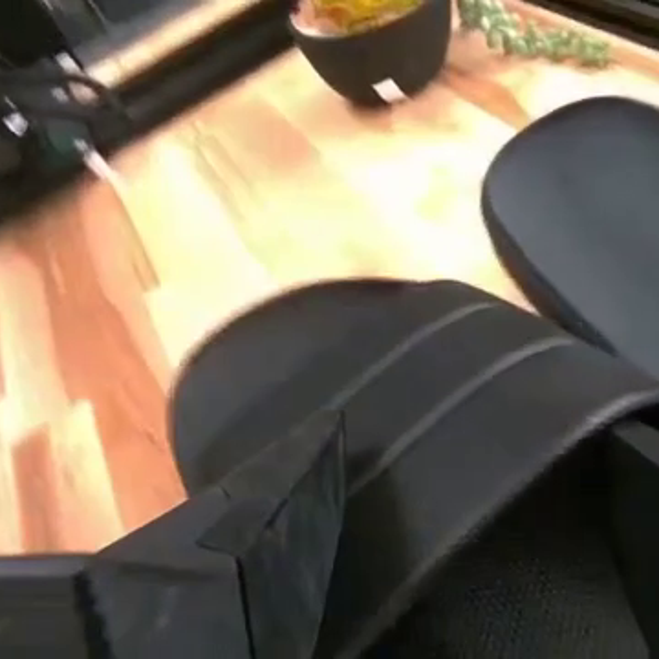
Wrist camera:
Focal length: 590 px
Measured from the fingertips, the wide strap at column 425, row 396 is 1.2 cm away.
